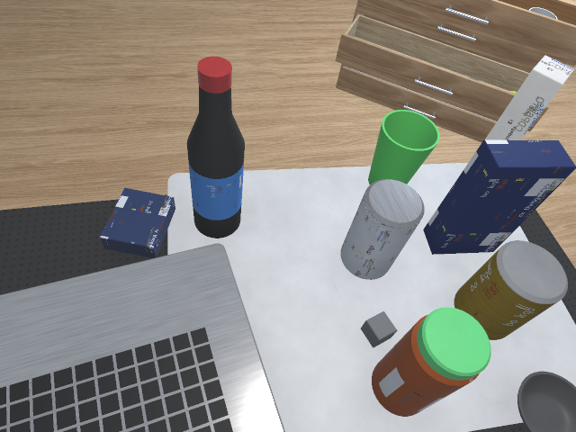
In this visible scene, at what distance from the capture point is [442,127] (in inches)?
71.63

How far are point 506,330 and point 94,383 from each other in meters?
0.437

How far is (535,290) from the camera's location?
0.422m

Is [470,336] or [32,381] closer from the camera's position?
[470,336]

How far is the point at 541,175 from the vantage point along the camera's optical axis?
44.7 cm

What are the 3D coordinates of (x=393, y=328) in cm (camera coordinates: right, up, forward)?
(11.7, -12.5, 47.0)

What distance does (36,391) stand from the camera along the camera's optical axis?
1.320 feet

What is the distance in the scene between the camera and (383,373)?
1.369 feet

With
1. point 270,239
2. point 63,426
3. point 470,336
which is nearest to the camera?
point 470,336

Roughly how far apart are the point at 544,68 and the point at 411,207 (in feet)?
0.784

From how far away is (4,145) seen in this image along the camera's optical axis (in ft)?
4.870

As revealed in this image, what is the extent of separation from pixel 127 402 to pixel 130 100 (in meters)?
1.514

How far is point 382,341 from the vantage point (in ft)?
1.572

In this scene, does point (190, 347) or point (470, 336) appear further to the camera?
point (190, 347)

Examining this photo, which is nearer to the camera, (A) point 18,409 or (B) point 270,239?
(A) point 18,409

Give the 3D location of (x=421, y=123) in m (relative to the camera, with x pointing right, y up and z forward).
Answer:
(0.180, 0.124, 0.573)

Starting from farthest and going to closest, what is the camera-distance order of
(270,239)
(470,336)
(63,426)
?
(270,239) → (63,426) → (470,336)

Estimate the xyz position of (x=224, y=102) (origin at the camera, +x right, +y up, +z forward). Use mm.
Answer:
(-58, 104, 390)

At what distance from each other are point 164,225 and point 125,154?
1121 millimetres

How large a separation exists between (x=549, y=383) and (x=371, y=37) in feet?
4.984

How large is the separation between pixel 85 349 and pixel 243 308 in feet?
0.539

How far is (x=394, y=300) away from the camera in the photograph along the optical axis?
1.706ft

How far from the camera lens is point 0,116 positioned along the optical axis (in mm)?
1560
